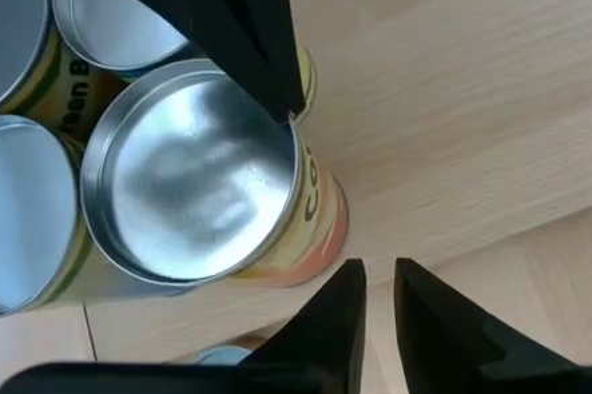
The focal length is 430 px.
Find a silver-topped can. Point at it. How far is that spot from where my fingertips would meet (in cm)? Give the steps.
Where the fingertips would meet: at (376, 275), depth: about 11.0 cm
Silver-topped can: at (7, 259), depth: about 14.5 cm
Ahead = object depth - fingertip depth = 14.5 - 11.0 = 3.5 cm
Right of the fingertips: about -12.1 cm
Down from the fingertips: about 0.1 cm
Straight-line distance = sqrt(ahead^2 + right^2 + down^2) = sqrt(3.5^2 + (-12.1)^2 + 0.1^2) = 12.6 cm
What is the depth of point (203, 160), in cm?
13.0
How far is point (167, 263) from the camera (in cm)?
12.7
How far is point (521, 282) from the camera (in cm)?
23.3
